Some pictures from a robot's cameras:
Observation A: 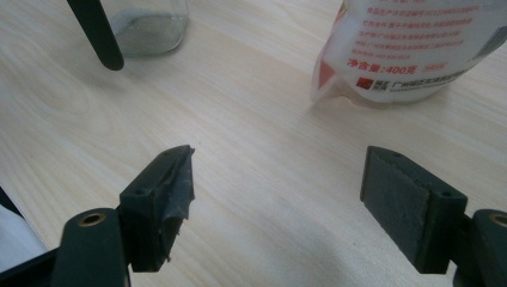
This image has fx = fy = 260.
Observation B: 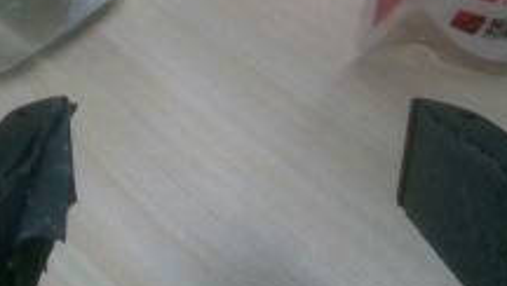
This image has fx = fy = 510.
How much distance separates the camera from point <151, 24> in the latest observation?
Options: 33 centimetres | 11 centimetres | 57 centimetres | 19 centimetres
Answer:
19 centimetres
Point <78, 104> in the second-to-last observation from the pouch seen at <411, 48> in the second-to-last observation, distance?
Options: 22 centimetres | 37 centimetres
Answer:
22 centimetres
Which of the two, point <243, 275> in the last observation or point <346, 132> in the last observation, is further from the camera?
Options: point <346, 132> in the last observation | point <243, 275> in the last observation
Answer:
point <346, 132> in the last observation
